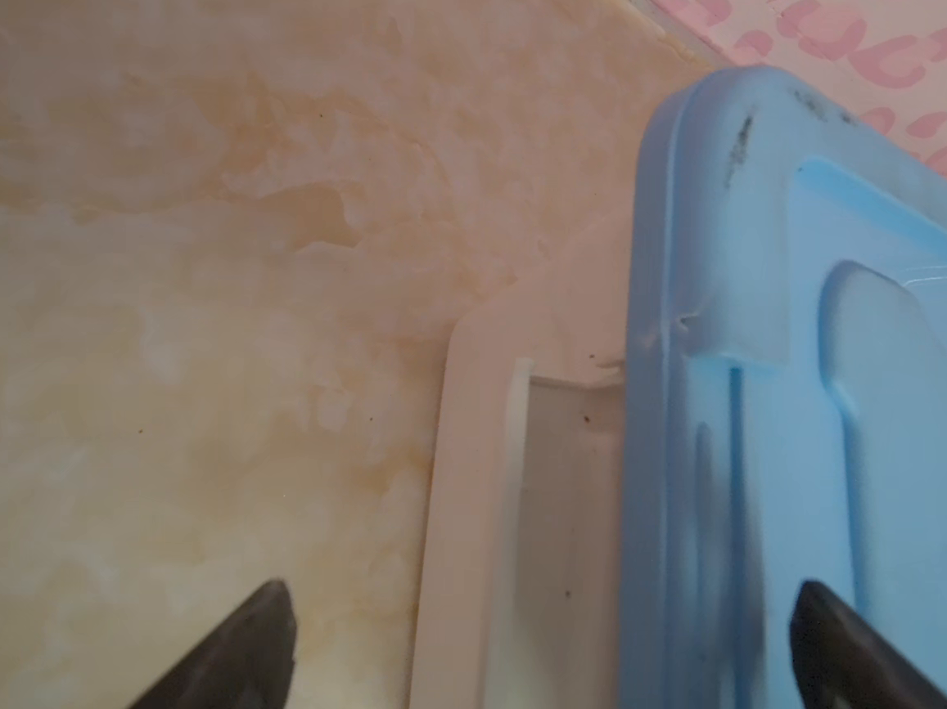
(1) Work out how far the blue lid @ 888,396 is from the camera's viewpoint. (Unit: m) Round it.
Solution: about 0.14 metres
(2) Sideways adjustment for the blue lid @ 888,396? (Unit: m) Round it.
Solution: right 0.09 metres
